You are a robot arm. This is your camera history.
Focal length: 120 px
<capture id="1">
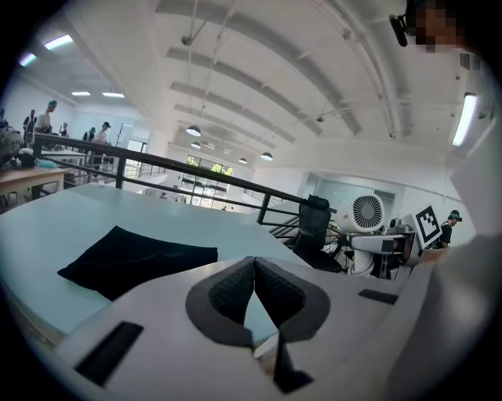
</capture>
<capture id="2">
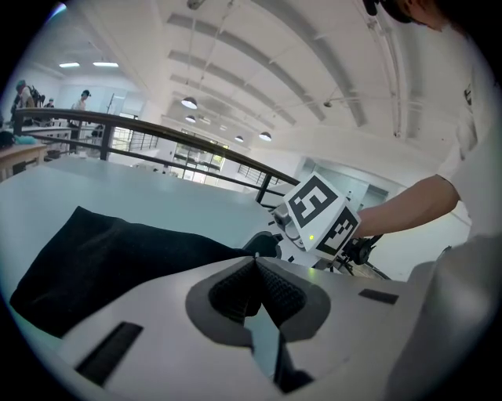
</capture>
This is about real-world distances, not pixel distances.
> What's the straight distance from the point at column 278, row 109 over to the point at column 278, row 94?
0.74 metres
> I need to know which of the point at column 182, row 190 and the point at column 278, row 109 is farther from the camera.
The point at column 278, row 109
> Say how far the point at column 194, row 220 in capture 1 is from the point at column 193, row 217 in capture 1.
0.04 metres
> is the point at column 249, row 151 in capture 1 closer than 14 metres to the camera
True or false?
True
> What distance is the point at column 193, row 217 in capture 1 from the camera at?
0.61 metres
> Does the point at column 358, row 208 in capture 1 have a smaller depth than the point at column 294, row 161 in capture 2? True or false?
True
